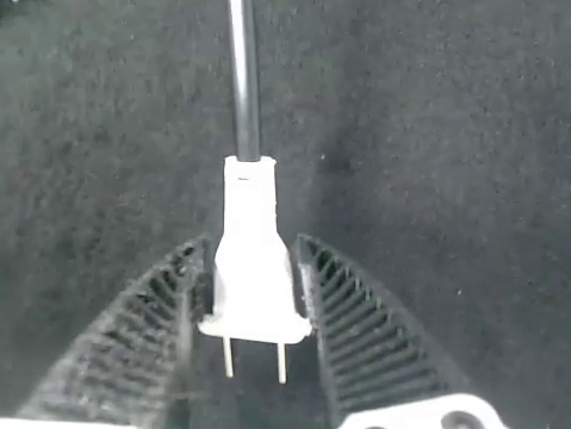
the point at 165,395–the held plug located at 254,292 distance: 33 millimeters
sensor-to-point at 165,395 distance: 85 millimeters
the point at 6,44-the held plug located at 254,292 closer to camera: the held plug located at 254,292
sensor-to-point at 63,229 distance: 153 millimeters
